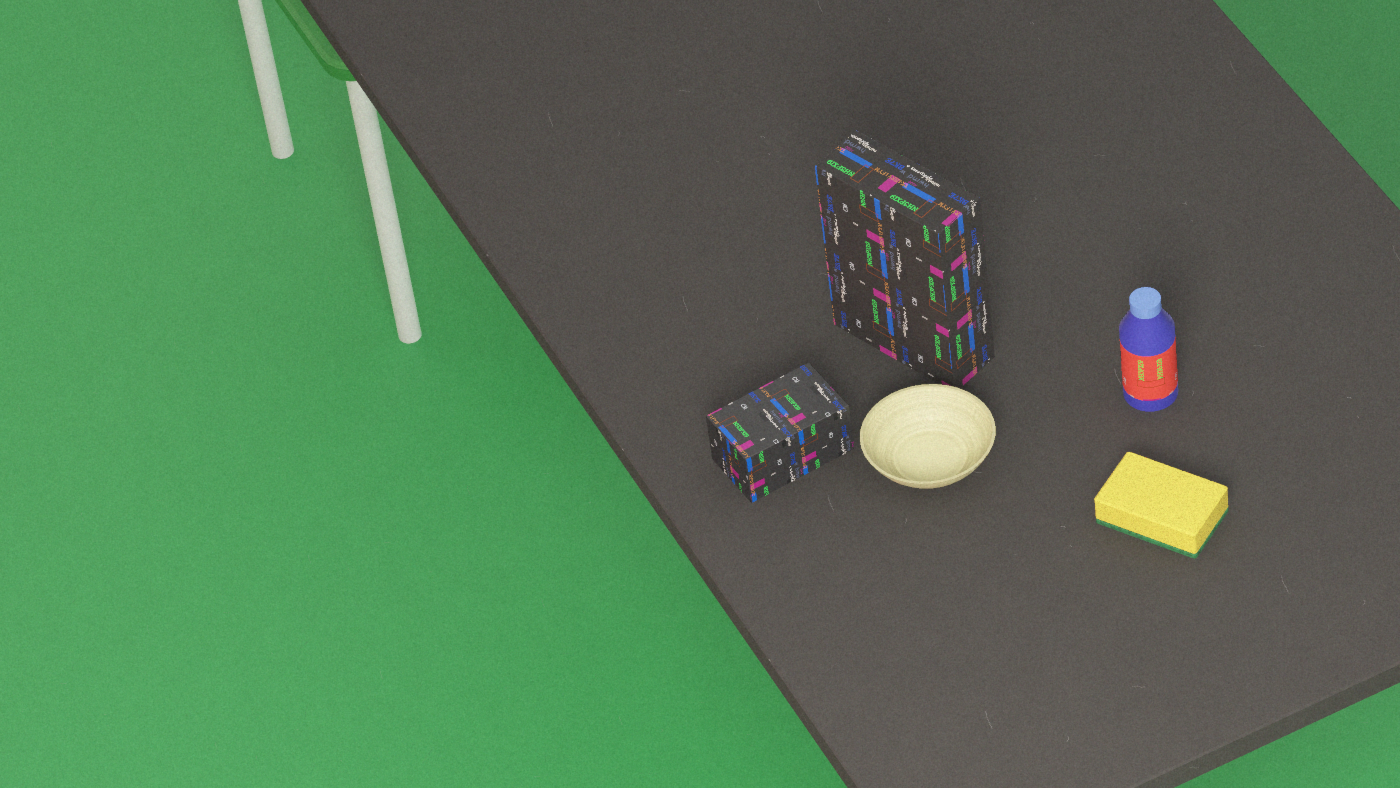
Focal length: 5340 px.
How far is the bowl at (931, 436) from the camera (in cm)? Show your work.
True size: about 12.9 cm
Opposite edges: (860, 436), (994, 436)
Apparent size = 994 - 860 = 134 px
Distance = focal length * true size / apparent size = 5340 * 12.9 / 134 = 514.1 cm
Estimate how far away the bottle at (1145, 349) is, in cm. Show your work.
True size: about 5.2 cm
Opposite edges: (1120, 351), (1175, 347)
Apparent size = sqrt((1175 - 1120)^2 + (351 - 347)^2) = 55 px
Distance = focal length * true size / apparent size = 5340 * 5.2 / 55 = 504.9 cm
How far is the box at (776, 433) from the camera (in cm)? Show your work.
True size: about 13.7 cm
Opposite edges: (718, 464), (843, 399)
Apparent size = sqrt((843 - 718)^2 + (464 - 399)^2) = 141 px
Distance = focal length * true size / apparent size = 5340 * 13.7 / 141 = 518.9 cm
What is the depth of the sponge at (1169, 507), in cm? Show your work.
True size: about 11.4 cm
Opposite edges: (1105, 484), (1218, 525)
Apparent size = sqrt((1218 - 1105)^2 + (525 - 484)^2) = 120 px
Distance = focal length * true size / apparent size = 5340 * 11.4 / 120 = 507.3 cm
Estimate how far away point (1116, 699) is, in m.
4.917
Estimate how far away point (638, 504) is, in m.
6.203
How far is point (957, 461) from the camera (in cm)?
513.6
